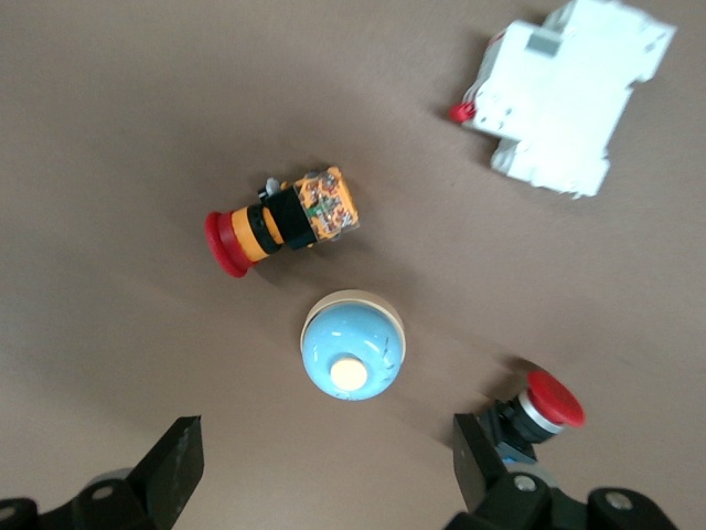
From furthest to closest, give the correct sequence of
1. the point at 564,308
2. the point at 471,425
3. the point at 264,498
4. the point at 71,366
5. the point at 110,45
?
the point at 264,498
the point at 71,366
the point at 564,308
the point at 110,45
the point at 471,425

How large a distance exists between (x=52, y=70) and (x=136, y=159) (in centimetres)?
6.1

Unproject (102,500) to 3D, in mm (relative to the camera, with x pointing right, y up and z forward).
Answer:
(-60, -55, 100)

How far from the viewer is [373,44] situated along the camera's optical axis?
0.214 meters

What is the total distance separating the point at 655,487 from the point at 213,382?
311mm

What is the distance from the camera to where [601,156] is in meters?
0.193

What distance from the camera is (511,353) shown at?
0.265 m

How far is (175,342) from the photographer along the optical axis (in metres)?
0.277

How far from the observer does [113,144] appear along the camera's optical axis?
0.238 meters

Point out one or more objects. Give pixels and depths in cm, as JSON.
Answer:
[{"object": "red push button", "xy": [542, 410], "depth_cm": 23.8}]

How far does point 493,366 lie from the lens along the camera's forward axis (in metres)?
0.268

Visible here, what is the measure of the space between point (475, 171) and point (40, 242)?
26.3cm

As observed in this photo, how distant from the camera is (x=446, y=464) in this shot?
11.64 inches

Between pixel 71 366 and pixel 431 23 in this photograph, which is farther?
pixel 71 366

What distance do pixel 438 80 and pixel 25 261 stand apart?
26.9 cm

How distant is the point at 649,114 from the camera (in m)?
0.216

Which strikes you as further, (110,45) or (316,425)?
(316,425)

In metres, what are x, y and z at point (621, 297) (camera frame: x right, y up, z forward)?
(0.156, -0.018, 0.249)
